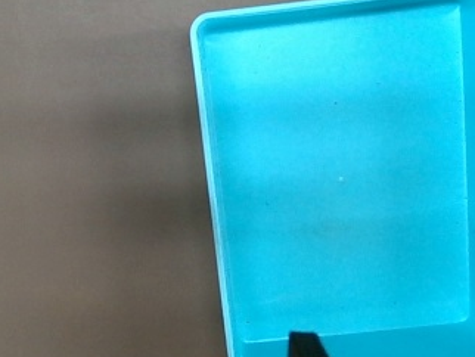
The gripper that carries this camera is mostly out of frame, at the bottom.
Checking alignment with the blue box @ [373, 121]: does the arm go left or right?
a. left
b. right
b
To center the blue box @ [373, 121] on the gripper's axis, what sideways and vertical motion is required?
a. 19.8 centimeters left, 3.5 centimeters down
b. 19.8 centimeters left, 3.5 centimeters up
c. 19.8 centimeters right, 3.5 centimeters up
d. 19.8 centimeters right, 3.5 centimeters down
c
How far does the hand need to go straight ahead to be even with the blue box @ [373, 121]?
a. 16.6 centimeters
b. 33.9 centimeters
b
